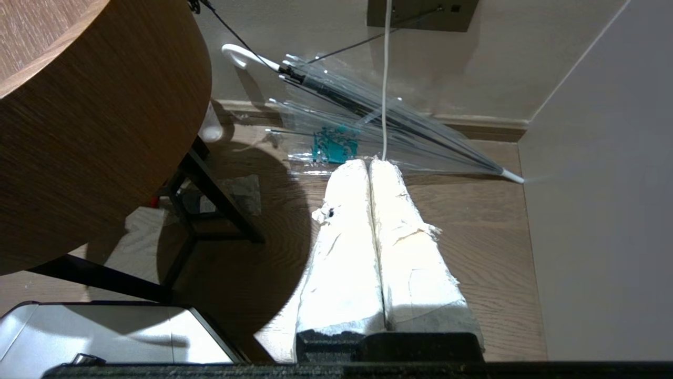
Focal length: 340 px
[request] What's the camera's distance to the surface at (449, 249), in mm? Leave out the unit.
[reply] 762
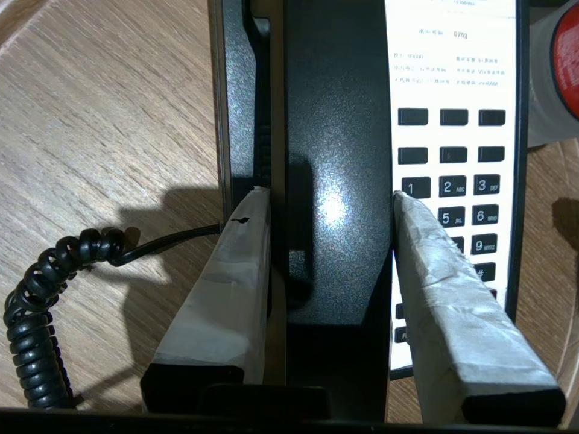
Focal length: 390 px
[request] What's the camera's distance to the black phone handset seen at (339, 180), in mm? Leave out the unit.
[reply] 96
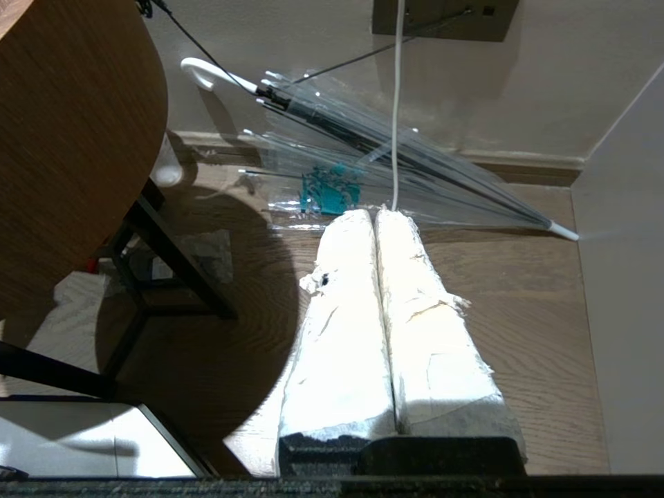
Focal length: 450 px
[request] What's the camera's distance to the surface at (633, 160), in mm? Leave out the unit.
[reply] 656
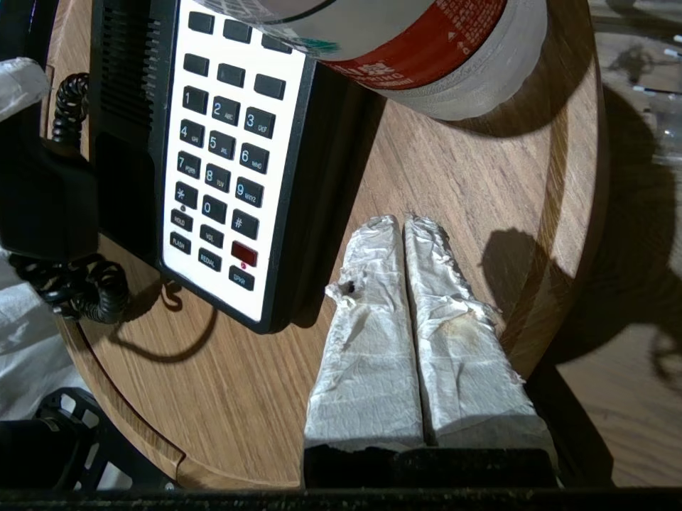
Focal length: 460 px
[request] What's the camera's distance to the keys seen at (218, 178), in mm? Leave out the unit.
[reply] 210
